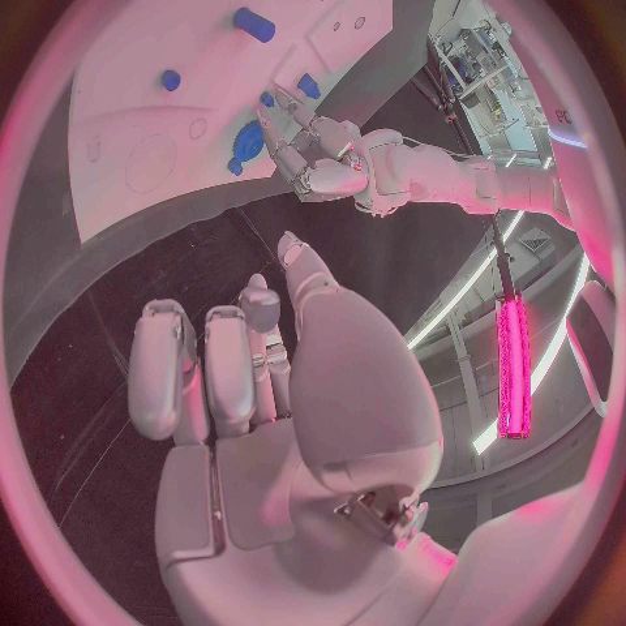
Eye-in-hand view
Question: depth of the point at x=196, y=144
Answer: About 16.0 cm.

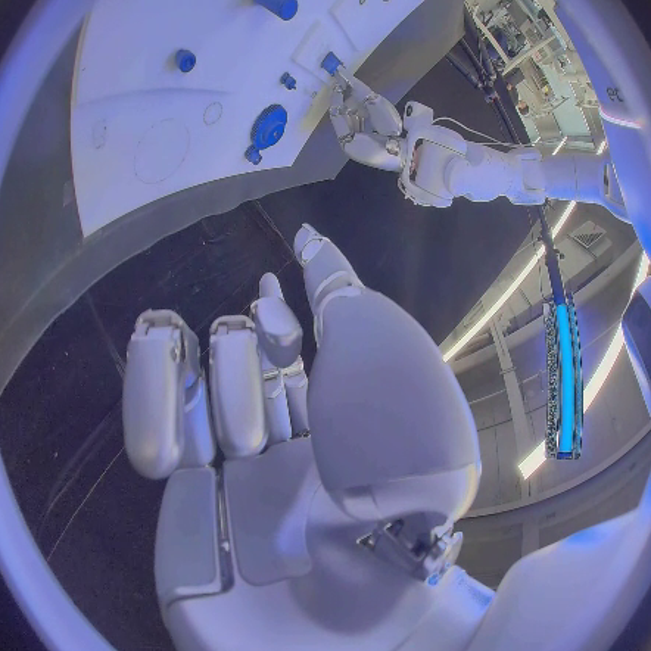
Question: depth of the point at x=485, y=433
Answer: About 180.7 cm.

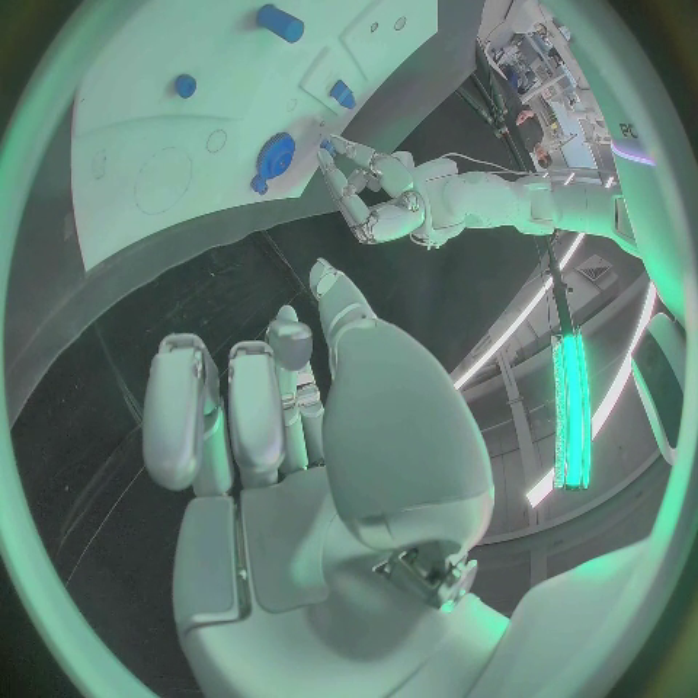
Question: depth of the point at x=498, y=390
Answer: About 227.5 cm.

